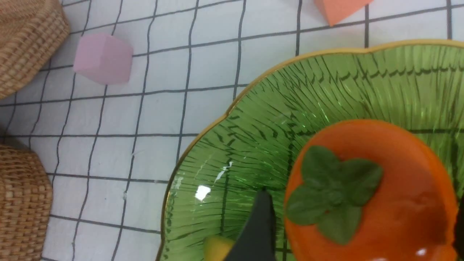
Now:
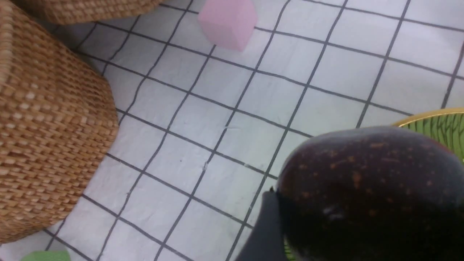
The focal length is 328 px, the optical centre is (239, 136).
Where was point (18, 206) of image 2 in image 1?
out of view
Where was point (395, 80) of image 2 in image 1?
[251, 56]
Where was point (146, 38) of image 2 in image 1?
[54, 101]
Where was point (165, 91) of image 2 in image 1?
[79, 142]
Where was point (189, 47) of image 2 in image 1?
[88, 95]
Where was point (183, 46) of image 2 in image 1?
[83, 97]
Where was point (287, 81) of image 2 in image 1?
[169, 92]
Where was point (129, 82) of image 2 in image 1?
[50, 146]
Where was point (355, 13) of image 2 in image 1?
[207, 9]
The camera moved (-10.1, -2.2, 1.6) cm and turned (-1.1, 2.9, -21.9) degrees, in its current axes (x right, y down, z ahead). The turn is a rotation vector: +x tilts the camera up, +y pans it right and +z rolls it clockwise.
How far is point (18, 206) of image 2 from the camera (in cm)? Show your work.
Match in image 1: out of view, so can't triangulate
Estimated depth: about 23.9 cm
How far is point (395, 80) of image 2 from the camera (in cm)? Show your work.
Match in image 1: (251, 56)
Lens distortion: small
Corrected for the turn = (251, 56) rotated by (1.1, -2.9, 21.9) degrees = (265, 57)
Shift in x = 265 - 395 = -130 px
Pixels from centre = 265 - 239 = 26 px
Depth = (focal length * move right - pixels from centre * move ahead) / shift = (328 * (-10.1) - 26 * 1.6) / (-130) = (-3312.8 - 41.6) / (-130) = -3354.4 / (-130) = 25.8 cm
